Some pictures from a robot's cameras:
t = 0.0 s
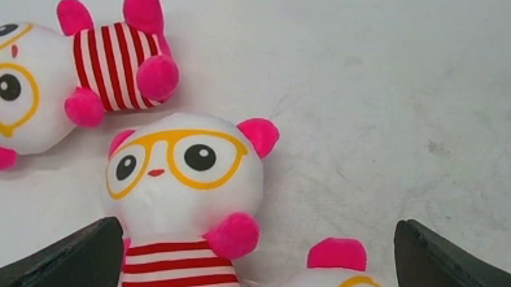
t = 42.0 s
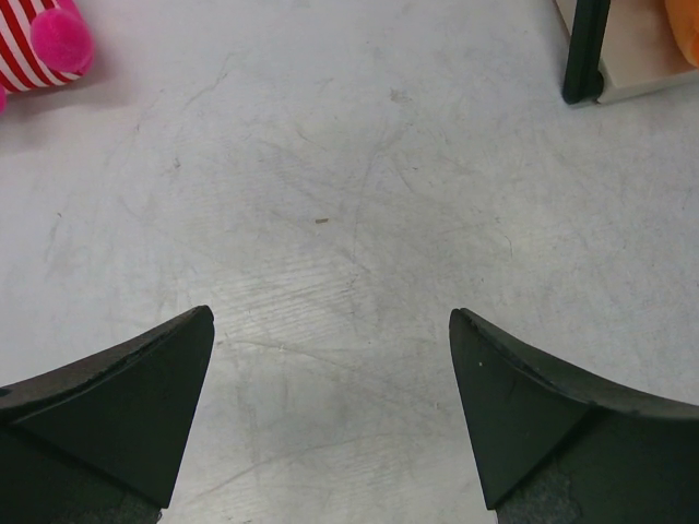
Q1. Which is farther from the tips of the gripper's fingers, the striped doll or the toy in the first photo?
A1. toy

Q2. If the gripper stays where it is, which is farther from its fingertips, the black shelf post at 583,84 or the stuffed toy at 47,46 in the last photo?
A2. black shelf post

